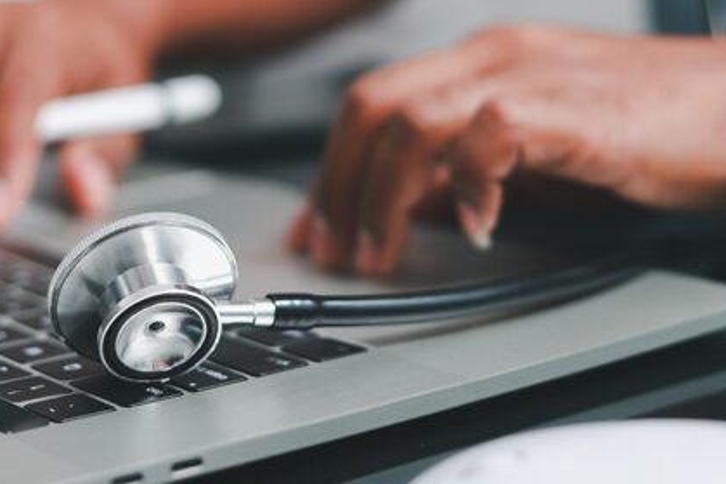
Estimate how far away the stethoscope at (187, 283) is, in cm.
61.3
